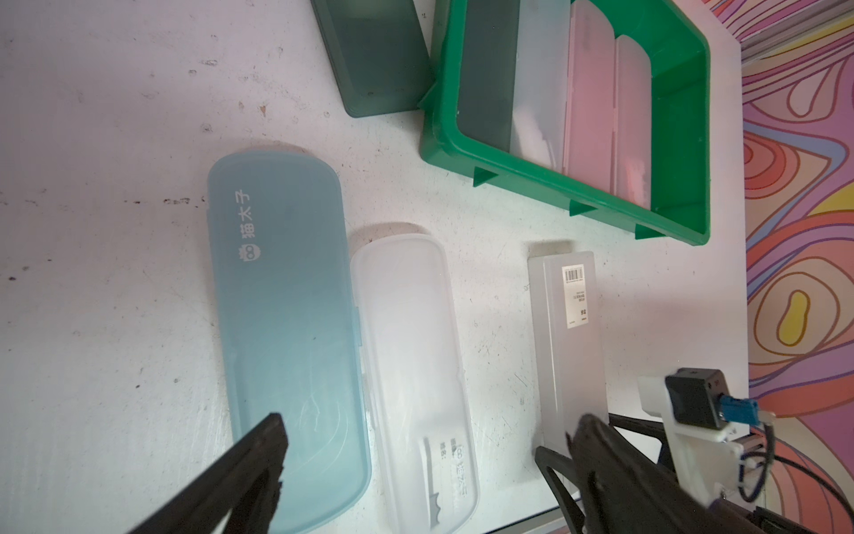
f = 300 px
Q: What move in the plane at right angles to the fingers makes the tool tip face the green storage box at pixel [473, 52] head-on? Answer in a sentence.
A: Before approaching the green storage box at pixel [473, 52], the arm must first move 35 mm right and 120 mm up.
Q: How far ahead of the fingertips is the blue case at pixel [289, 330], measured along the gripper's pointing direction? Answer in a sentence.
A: Ignoring sideways offset, the blue case at pixel [289, 330] is ahead of the fingertips along the gripper's pointing direction by 81 mm.
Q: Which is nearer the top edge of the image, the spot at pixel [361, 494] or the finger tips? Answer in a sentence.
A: The finger tips are closer to the top edge than the spot at pixel [361, 494].
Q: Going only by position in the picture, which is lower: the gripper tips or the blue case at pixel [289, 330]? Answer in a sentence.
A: In the picture, the gripper tips appear lower than the blue case at pixel [289, 330].
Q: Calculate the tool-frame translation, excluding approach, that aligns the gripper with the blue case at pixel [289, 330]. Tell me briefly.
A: The gripper should go 84 mm left and 28 mm down.
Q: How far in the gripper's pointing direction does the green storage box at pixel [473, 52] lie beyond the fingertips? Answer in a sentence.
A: In the gripper's forward direction, the gap from the tips to the green storage box at pixel [473, 52] measures 220 mm.
